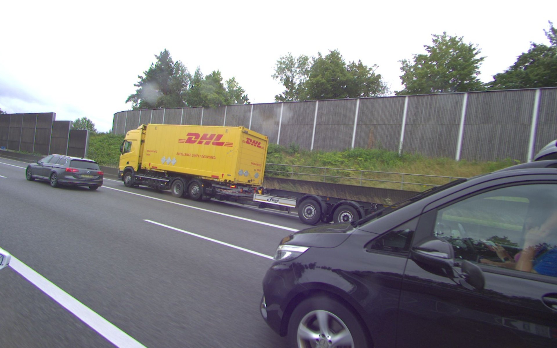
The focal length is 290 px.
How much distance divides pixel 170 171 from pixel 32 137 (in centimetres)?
3539

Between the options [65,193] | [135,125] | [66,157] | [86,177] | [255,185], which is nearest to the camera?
[65,193]

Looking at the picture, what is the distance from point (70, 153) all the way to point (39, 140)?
8974 mm

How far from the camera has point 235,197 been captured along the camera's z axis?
14.6 meters

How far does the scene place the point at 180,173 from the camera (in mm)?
17320

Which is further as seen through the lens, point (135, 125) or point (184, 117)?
point (135, 125)

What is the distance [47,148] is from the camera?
118 feet

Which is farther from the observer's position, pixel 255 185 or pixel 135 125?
pixel 135 125

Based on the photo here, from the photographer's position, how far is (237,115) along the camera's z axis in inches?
1298

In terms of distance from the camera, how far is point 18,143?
1627 inches

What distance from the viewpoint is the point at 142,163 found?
17.8 metres

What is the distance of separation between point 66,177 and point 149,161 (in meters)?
5.67

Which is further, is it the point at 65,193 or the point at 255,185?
the point at 255,185

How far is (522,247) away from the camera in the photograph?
166cm

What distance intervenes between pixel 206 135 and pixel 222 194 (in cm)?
318

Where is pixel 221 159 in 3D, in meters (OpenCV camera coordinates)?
(-2.98, -1.08, 14.57)

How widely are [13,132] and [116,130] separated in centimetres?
1341

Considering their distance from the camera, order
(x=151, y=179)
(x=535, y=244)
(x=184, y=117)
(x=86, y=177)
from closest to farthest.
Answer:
(x=535, y=244), (x=86, y=177), (x=151, y=179), (x=184, y=117)

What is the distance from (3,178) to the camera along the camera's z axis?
13.7 m

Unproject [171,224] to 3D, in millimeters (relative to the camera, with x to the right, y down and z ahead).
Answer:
(-2979, 1131, 7837)

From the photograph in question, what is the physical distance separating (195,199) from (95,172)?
16.6ft

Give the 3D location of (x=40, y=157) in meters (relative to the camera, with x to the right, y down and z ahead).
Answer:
(-27.64, -2.76, 33.07)

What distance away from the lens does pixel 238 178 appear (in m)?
13.9
